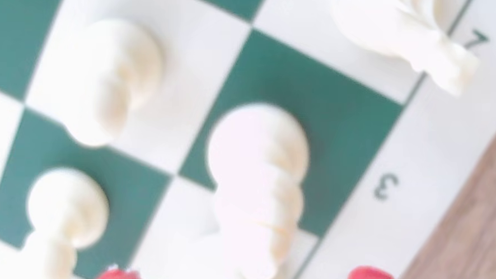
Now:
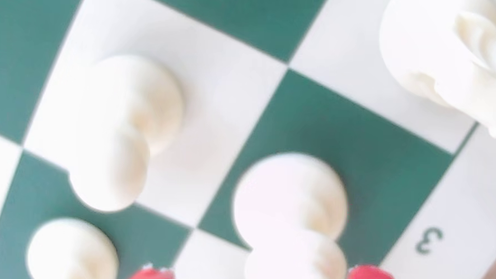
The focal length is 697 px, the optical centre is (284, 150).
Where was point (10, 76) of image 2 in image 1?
[14, 41]
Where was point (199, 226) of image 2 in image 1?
[179, 173]
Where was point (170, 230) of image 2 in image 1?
[154, 177]
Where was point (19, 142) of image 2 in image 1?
[22, 99]
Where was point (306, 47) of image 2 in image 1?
[267, 9]
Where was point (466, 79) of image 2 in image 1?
[391, 20]
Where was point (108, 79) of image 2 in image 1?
[96, 39]
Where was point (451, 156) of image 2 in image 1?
[401, 105]
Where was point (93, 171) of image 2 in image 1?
[83, 112]
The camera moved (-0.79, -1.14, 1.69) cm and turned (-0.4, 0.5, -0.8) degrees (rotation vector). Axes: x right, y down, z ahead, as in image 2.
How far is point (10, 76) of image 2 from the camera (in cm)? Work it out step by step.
Match in image 1: (14, 41)
Lens distortion: too large to triangulate
Estimated depth ≈ 11.7 cm
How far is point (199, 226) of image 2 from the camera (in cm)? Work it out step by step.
Match in image 1: (179, 173)
Lens distortion: small
With the camera's turn undone = (179, 173) rotated by (0.4, -0.5, 0.8) degrees = (173, 167)
Disparity in y = 167 - 226 = -59 px
Pixels from centre = 167 - 150 = 17 px
Depth = (focal length × move down - pixels from centre × move ahead) / disparity = (697 × (-1.14) - 17 × 1.69) / (-59) = (-794.58 - 28.73) / (-59) = -823.31 / (-59) = 14.0 cm
